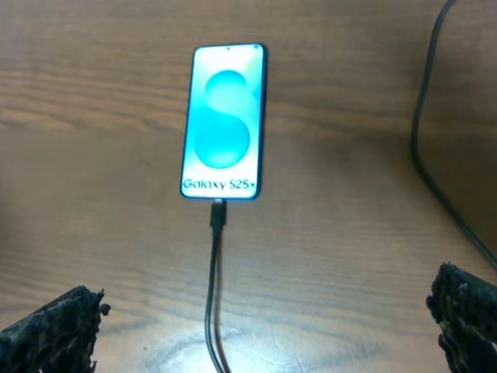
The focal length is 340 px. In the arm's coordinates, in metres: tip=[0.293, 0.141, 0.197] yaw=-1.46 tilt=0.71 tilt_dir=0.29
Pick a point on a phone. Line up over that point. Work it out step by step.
Phone: at (221, 169)
Going straight down, the gripper lands at: (287, 288)
Error right in the image: about -0.060 m
Error up in the image: about 0.107 m
Image right, in the arm's axes = (cos(yaw), sin(yaw)) = (cos(-1.46), sin(-1.46)) = (0.111, -0.994)
Image up, in the arm's axes = (-sin(yaw), cos(yaw)) = (0.994, 0.111)
Move = error right * image right + error up * image up = -0.060 * (0.111, -0.994) + 0.107 * (0.994, 0.111) = (0.100, 0.072) m
Goal = tip + move = (0.293, 0.141) + (0.100, 0.072) = (0.393, 0.213) m
Length of the move = sqrt(0.100^2 + 0.072^2) = 0.123 m
Lined up to begin with (within 0.02 m)? 0.123 >= 0.02, so no
